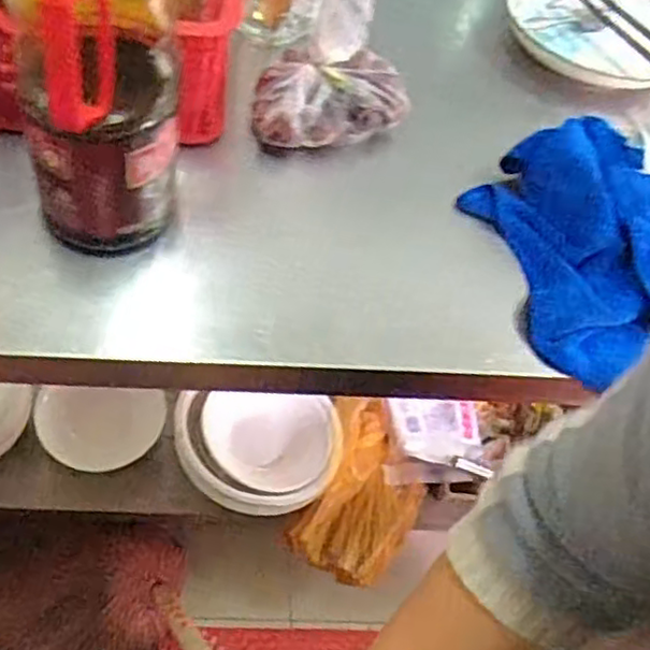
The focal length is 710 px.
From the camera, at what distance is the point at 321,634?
1212 mm

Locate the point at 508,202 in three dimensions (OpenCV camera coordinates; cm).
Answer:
(14.8, -10.3, 64.5)

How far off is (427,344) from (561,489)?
24.7 centimetres

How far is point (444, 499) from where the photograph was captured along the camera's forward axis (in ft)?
3.846

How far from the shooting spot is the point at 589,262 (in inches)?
24.43

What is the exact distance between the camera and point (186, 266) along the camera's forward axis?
0.567 m

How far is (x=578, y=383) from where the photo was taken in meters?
0.587

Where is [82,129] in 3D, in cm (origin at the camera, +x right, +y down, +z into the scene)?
(-16.2, -12.8, 45.1)

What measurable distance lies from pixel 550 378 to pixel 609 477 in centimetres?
28.0

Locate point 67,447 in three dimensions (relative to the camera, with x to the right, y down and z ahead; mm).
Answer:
(-382, 181, 994)

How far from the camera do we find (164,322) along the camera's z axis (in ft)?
1.762

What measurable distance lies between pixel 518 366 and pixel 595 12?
46.1cm

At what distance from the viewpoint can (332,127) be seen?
0.642 m

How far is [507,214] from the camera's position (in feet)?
2.102

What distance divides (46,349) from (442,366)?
0.304 m

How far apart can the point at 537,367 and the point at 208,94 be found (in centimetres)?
35.3

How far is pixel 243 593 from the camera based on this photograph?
120.0 centimetres
